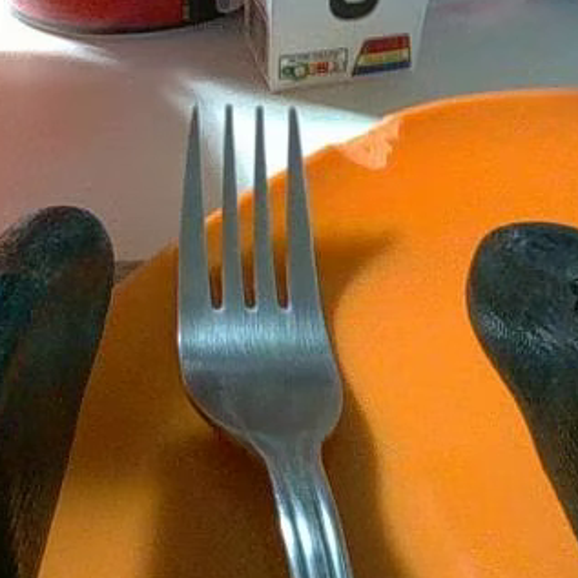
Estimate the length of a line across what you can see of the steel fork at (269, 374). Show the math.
True size ≈ 2.4 cm
Edges: (186, 387), (336, 364)
Size in pixels = √((336 − 186)² + (387 − 364)²) = 152 px
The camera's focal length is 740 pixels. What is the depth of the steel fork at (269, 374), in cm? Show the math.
Distance = focal length × true size ÷ size in pixels = 740 × 2.4 ÷ 152 = 11.7 cm
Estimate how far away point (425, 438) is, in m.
0.114
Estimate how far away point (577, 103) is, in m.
0.165
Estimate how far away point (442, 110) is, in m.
0.162
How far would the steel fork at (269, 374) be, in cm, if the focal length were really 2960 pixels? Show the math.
Distance = focal length × true size ÷ size in pixels = 2960 × 2.4 ÷ 152 = 46.7 cm
